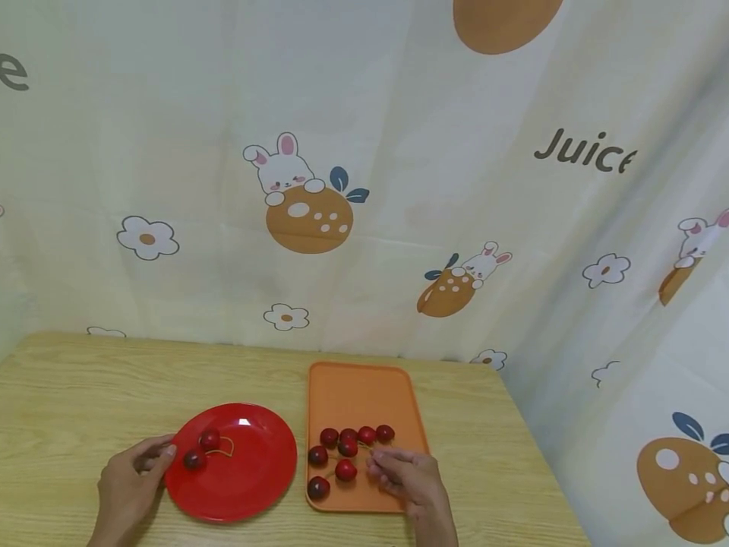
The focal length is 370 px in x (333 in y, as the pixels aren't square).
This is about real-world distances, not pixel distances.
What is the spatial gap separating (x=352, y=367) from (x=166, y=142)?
57.9cm

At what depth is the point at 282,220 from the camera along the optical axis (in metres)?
0.559

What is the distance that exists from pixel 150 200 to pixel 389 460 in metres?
0.555

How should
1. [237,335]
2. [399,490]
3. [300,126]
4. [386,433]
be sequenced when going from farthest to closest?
1. [237,335]
2. [386,433]
3. [399,490]
4. [300,126]

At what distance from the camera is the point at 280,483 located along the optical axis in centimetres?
57.1

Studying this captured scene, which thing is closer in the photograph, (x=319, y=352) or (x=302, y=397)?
(x=302, y=397)

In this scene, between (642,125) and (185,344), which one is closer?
(642,125)

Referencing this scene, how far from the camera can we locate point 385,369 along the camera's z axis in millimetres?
819

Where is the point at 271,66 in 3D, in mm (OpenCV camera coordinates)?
(-108, -269, 429)

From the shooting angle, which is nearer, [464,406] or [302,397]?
[302,397]

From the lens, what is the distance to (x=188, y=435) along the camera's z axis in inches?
21.98

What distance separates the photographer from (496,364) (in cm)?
93.9

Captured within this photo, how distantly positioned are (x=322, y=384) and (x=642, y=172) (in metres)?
0.695

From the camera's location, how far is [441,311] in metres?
0.794

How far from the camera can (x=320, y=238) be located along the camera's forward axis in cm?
59.2

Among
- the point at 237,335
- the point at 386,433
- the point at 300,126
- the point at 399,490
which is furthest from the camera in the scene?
the point at 237,335

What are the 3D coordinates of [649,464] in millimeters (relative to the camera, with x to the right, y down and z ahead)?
(405, 302, 563)

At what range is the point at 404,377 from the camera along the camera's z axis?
0.809 meters

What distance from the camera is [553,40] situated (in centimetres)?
46.9

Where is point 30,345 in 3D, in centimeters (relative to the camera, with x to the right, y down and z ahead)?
(-62.8, 15.1, 65.8)

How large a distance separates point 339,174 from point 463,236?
0.274 metres

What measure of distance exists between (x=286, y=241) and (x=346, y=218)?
104 mm

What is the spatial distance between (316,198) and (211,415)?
40.1 centimetres
